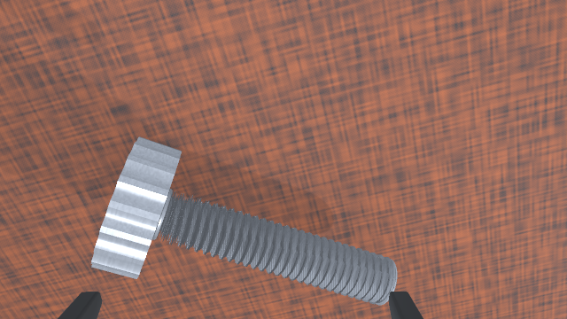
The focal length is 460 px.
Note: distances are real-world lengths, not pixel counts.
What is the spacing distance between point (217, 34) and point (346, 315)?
149mm

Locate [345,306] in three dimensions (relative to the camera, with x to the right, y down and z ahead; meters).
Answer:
(0.030, 0.072, 0.228)

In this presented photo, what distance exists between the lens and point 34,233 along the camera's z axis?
199mm

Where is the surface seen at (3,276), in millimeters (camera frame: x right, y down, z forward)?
(-126, 52, 209)

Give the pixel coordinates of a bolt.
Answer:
(224,234)

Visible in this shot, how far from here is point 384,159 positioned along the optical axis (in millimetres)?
190

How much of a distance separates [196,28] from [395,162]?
94 mm

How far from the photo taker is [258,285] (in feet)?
0.718

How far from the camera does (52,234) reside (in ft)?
0.654

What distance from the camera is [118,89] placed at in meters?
0.170

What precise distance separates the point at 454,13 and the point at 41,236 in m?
0.188

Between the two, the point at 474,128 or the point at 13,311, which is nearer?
the point at 474,128

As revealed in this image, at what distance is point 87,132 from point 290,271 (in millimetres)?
94

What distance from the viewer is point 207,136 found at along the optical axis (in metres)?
0.181

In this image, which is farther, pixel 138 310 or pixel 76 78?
pixel 138 310

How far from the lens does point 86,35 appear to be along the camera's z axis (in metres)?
0.161

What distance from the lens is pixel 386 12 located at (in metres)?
0.162
